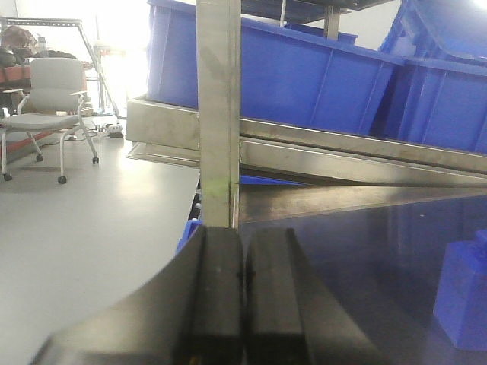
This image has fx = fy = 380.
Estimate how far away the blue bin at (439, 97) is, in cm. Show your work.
True span ≈ 14.5 cm
Edge pixels: (432, 144), (445, 61)
Span in the image = √((445 − 432)² + (144 − 61)²) = 84 px
Distance = focal length × true span ÷ span in the image = 380 × 14.5 ÷ 84 = 65.6 cm
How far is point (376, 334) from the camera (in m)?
0.294
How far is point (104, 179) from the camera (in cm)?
256.4
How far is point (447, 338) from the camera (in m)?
0.291
